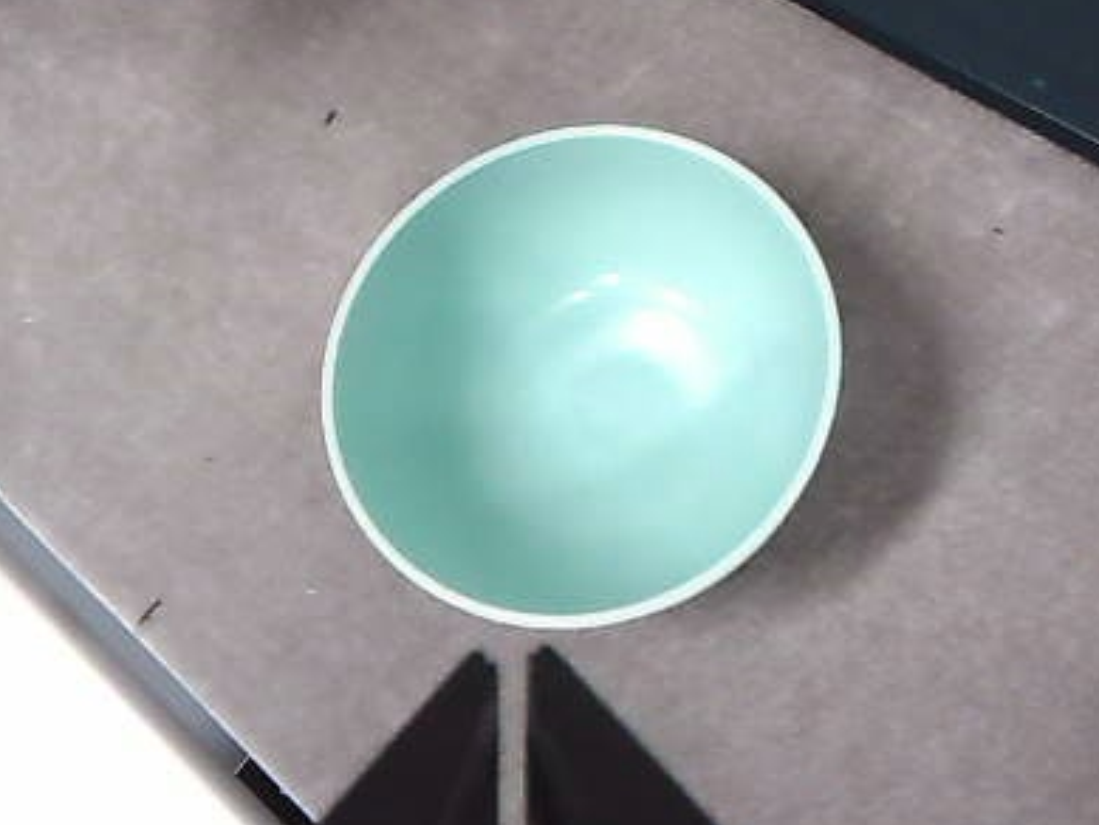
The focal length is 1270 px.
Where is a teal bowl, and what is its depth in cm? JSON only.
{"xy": [583, 371], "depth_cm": 34.4}
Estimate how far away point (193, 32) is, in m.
0.425
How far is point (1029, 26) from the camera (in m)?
0.337
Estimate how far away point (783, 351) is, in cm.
30.6
